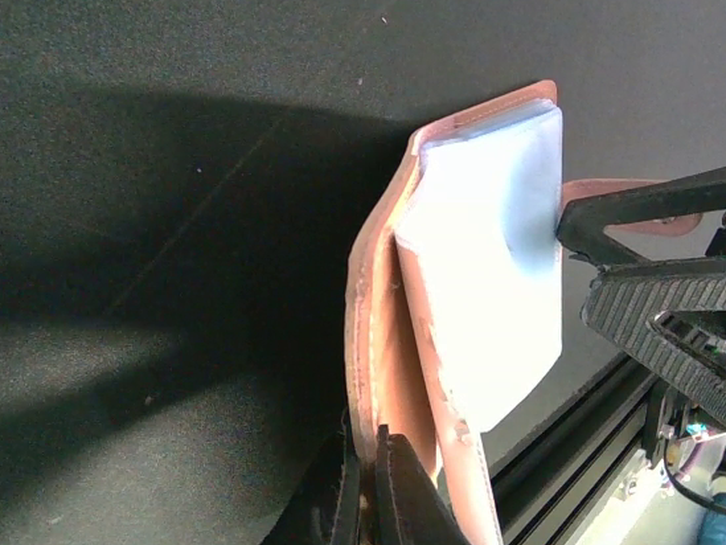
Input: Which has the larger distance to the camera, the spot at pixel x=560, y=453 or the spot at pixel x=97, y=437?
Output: the spot at pixel x=560, y=453
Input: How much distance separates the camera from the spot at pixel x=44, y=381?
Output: ~0.086 m
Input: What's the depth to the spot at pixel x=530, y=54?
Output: ~0.173 m
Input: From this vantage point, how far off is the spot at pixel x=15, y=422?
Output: ~0.085 m
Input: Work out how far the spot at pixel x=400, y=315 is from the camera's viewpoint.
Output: ~0.115 m
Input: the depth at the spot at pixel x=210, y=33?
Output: ~0.095 m
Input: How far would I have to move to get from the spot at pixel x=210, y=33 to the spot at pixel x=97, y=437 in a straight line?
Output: ~0.077 m
